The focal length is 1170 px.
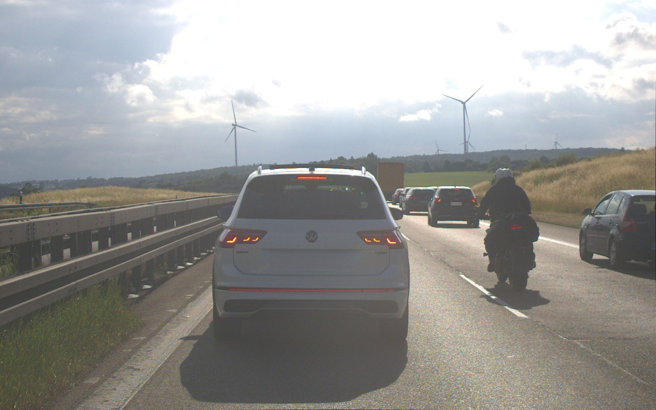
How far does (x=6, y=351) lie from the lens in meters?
8.24

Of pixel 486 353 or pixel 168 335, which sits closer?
pixel 486 353

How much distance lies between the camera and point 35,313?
30.5ft

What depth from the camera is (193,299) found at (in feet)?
50.0

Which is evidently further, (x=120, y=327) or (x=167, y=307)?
(x=167, y=307)

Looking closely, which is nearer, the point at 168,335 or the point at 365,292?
the point at 365,292

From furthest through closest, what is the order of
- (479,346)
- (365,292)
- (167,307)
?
(167,307) > (479,346) > (365,292)

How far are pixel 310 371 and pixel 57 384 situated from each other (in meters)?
2.23

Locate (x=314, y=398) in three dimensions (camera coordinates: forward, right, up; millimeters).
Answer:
(8193, -81, -1377)

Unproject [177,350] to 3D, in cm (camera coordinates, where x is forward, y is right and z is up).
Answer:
(1059, -134, -134)

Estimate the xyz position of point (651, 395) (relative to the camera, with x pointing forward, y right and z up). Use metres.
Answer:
(8.50, 2.36, -1.41)

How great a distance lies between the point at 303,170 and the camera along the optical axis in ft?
40.1

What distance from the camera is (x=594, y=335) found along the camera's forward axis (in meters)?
11.8

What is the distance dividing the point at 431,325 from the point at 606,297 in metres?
4.44

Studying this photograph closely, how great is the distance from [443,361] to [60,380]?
3.36 metres

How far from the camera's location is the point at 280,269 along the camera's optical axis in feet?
33.2

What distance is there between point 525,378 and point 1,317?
3.97m

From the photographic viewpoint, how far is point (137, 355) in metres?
10.2

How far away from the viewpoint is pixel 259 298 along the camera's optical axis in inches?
406

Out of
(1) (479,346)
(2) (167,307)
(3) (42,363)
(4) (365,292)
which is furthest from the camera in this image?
(2) (167,307)

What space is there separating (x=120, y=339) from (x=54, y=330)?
4.06 ft

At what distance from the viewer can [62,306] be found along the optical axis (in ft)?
33.9

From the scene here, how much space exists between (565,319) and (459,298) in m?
2.40
